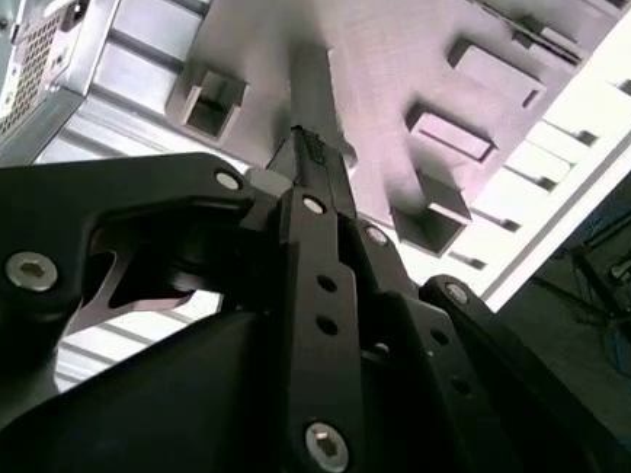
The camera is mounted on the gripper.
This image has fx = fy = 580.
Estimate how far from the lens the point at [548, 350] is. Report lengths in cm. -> 163.6
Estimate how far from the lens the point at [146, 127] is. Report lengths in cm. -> 37.7
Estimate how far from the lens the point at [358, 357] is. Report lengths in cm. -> 8.5
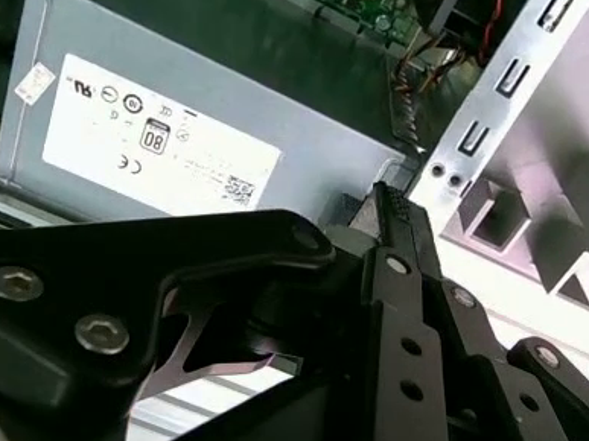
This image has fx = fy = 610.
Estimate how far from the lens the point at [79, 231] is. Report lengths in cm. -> 9.4
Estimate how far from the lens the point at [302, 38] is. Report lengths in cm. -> 28.5
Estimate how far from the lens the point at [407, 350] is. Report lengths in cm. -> 9.7
